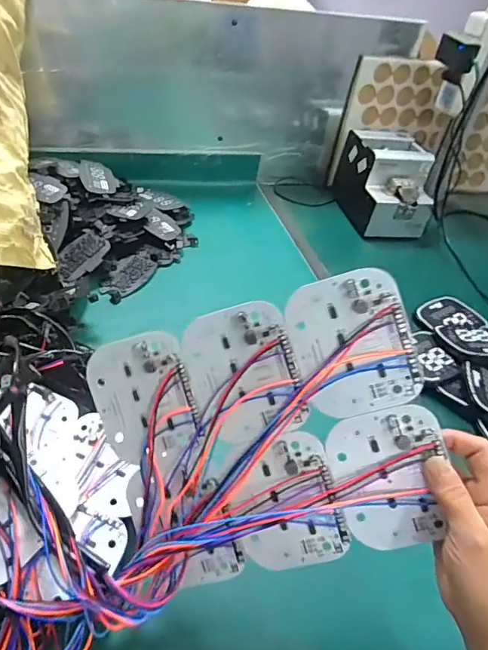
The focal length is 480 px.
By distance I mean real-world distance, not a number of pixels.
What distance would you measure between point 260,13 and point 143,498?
1.241 m

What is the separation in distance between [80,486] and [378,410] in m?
0.265

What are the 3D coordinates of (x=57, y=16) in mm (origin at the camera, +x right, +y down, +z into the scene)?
(-450, -744, 1058)

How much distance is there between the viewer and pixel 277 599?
0.435m

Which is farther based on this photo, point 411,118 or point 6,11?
point 411,118

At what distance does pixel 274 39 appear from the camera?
123.1 cm

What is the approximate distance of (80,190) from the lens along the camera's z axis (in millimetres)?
779

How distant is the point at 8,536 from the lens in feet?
1.267

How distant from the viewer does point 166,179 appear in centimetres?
96.7

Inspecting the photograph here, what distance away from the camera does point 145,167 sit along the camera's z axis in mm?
940

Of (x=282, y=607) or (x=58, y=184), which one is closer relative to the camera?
(x=282, y=607)

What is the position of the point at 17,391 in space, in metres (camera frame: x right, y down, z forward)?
(-0.175, 0.050, 0.356)

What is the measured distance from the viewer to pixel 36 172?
0.769 meters

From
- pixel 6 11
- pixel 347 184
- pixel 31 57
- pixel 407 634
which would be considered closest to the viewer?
pixel 407 634

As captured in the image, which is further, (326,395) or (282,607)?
(282,607)

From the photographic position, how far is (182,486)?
1.280ft

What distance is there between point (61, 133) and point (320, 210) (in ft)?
1.875

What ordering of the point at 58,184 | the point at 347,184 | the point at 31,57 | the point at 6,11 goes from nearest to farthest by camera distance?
the point at 6,11
the point at 58,184
the point at 347,184
the point at 31,57

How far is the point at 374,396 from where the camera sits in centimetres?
36.8

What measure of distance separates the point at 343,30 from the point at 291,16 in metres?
0.153

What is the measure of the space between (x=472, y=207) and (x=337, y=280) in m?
0.910

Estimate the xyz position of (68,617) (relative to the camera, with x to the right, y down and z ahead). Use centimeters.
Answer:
(-13.4, 21.7, 36.4)

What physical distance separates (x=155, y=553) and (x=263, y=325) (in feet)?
0.650
